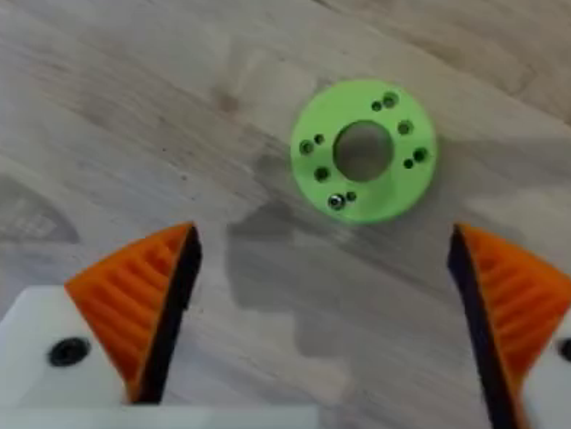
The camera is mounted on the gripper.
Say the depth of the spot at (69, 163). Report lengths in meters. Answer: 0.36 meters
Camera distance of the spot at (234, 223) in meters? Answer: 0.35 meters
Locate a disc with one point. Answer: (362, 150)
